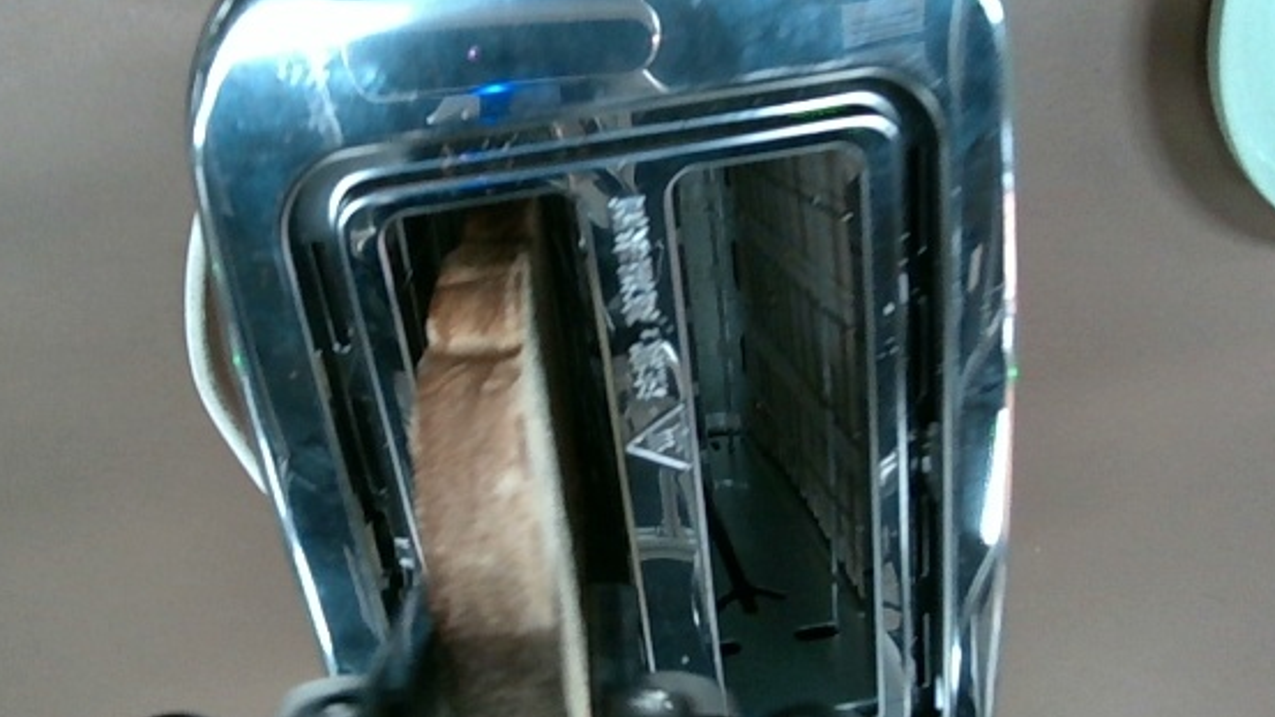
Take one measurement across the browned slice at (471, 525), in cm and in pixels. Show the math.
Real size ≈ 2.2 cm
Edges: (419, 530), (566, 516)
Size in pixels = √((566 − 419)² + (530 − 516)²) = 148 px
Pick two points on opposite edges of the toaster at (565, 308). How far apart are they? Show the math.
Real size ≈ 15.3 cm
Edges: (217, 308), (1013, 308)
Size in pixels = 1013 − 217 = 796 px
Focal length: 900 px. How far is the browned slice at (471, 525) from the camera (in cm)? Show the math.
Distance = focal length × real size / size in pixels = 900 × 2.2 / 148 = 13.4 cm
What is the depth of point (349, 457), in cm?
17.1
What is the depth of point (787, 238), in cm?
20.8
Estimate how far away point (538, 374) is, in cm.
15.4
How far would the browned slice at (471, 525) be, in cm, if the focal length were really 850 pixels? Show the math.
Distance = focal length × real size / size in pixels = 850 × 2.2 / 148 = 12.6 cm
